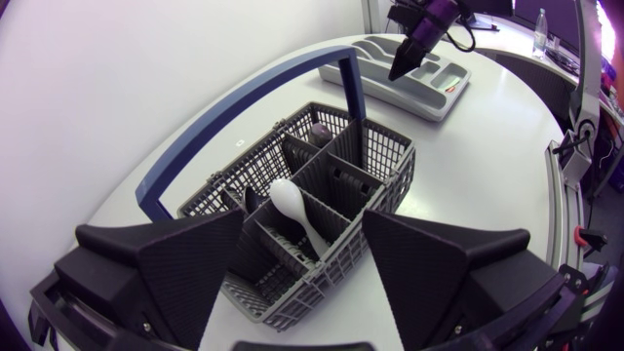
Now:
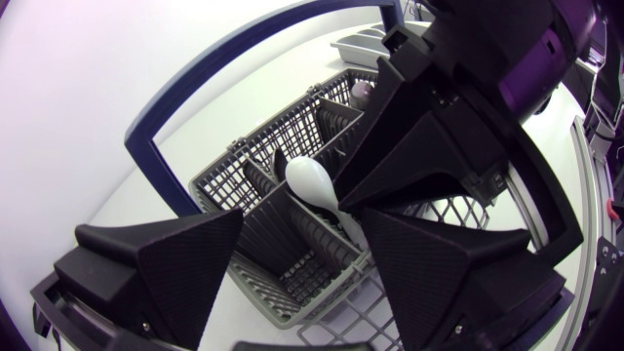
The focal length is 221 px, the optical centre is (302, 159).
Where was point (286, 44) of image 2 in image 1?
[267, 56]
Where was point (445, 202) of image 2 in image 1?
hidden
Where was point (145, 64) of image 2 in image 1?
[130, 80]
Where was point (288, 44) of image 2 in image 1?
[269, 56]
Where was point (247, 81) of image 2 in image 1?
hidden
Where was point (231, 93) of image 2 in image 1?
hidden
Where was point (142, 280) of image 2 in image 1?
on the gripper
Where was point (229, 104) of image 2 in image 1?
hidden
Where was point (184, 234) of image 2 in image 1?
on the gripper
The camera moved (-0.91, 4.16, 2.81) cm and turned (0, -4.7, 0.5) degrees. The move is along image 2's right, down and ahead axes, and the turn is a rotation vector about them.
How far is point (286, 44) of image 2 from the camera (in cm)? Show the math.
Same point in image 1: (267, 56)
Lens distortion: too large to triangulate
Depth by eye ≈ 73.7 cm
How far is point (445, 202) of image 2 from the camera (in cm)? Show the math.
Same point in image 1: hidden, so can't triangulate
Depth by eye ≈ 21.6 cm
